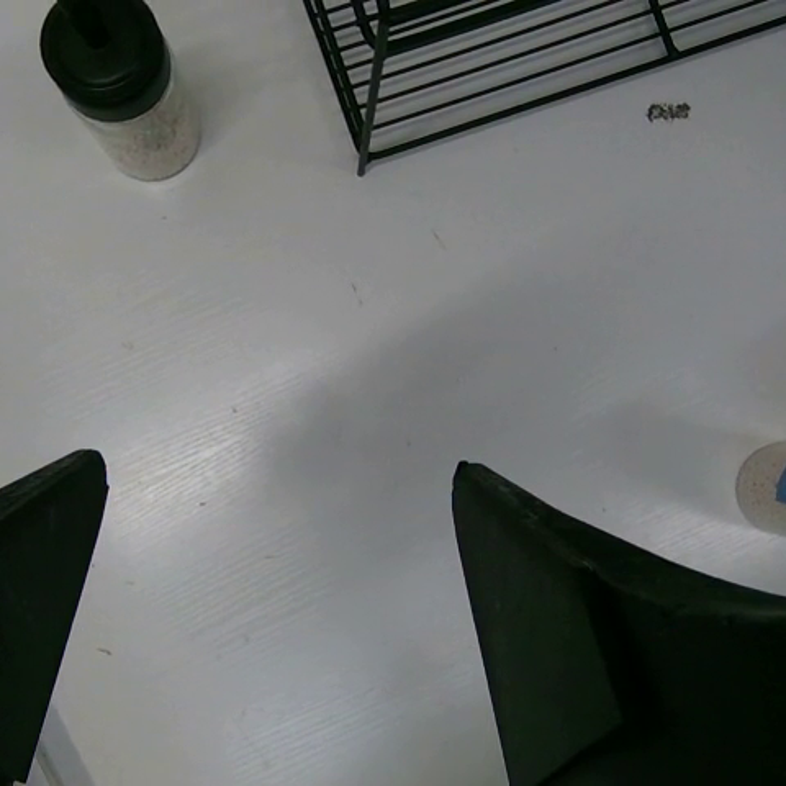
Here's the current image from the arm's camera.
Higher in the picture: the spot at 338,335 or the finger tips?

the spot at 338,335

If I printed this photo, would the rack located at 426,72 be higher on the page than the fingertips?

yes

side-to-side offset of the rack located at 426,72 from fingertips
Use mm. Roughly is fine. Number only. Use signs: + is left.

-86

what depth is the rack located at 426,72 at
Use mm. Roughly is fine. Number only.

424

